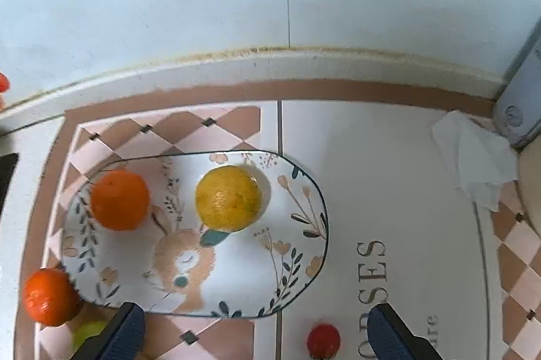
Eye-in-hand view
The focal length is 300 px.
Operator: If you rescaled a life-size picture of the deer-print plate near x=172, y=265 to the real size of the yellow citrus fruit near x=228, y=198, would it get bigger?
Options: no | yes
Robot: no
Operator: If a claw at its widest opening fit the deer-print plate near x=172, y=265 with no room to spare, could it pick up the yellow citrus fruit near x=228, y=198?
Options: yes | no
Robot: yes
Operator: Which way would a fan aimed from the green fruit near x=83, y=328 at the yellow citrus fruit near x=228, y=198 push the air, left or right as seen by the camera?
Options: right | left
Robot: right
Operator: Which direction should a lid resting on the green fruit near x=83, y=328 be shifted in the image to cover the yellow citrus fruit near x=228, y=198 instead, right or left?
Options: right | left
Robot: right
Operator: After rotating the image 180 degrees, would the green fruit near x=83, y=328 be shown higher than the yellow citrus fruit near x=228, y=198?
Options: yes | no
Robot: yes
